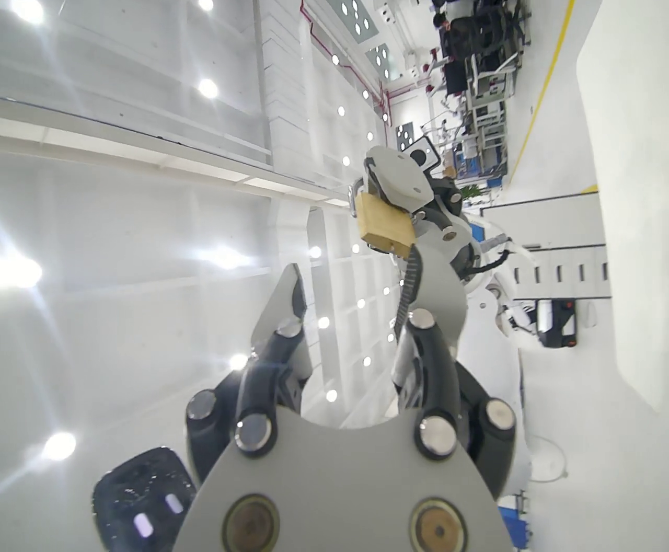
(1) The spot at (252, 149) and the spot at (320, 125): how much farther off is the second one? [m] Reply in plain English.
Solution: By about 0.90 m.
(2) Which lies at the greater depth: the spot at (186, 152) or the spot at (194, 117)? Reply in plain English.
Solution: My answer is the spot at (194, 117).
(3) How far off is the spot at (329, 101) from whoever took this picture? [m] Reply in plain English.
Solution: 5.77 m.
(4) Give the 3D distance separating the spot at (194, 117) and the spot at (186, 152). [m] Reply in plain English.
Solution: approx 1.12 m
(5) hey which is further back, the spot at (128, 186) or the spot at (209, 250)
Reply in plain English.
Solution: The spot at (209, 250).
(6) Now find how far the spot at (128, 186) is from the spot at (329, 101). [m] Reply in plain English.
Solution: Straight line: 4.64 m.
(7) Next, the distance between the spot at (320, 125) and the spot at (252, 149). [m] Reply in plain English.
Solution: 1.72 m
